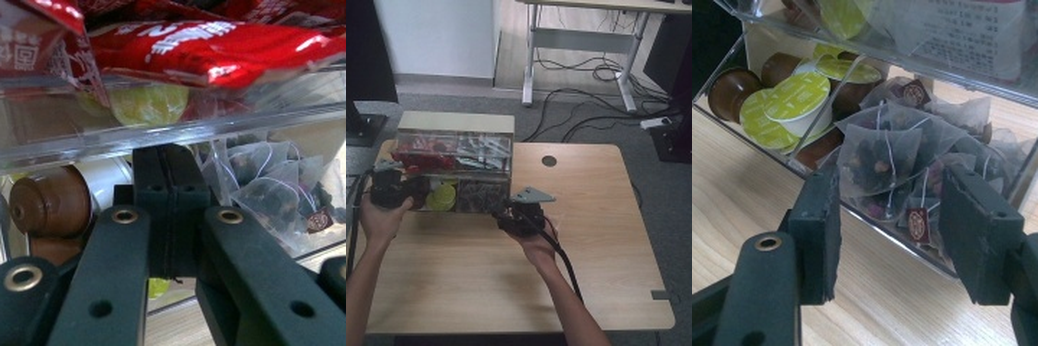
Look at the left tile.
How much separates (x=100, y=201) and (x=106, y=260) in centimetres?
13.0

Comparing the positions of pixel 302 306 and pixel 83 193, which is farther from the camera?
pixel 83 193

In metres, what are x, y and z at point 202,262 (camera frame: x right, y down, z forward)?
(0.007, 0.023, 0.082)

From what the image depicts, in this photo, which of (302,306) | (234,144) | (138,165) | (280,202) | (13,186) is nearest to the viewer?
(302,306)

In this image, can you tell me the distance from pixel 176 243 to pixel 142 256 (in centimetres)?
2.7

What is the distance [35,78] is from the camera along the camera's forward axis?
5.9cm

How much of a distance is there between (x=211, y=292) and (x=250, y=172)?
16.8 cm

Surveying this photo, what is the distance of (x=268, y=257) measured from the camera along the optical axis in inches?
2.61

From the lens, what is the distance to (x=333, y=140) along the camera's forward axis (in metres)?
0.27

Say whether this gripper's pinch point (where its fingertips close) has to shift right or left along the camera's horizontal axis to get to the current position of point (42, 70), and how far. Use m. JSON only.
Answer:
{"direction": "left", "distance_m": 0.023}

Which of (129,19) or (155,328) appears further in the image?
(155,328)

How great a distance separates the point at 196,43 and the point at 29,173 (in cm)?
15.3

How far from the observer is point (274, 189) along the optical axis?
0.23 meters

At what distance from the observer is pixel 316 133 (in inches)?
10.57

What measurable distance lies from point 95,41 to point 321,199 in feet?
0.78

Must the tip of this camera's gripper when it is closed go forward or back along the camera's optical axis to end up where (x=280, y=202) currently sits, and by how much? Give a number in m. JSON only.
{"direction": "forward", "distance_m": 0.113}

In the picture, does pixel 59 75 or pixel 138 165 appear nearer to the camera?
pixel 59 75

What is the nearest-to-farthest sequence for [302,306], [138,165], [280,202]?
[302,306] < [138,165] < [280,202]

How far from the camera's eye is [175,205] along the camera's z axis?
88mm

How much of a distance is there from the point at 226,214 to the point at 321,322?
1.44 inches

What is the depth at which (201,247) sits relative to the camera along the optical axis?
84mm

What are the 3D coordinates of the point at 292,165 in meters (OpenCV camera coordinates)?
(0.091, -0.006, 0.252)

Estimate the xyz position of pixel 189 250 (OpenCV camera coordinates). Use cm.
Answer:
(0.5, 2.2, 9.1)

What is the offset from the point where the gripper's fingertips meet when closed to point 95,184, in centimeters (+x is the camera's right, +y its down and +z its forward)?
(-4.4, 0.0, 7.2)

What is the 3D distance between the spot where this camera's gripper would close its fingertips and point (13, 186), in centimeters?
10.7

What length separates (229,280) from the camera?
64 mm

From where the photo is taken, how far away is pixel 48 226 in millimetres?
169
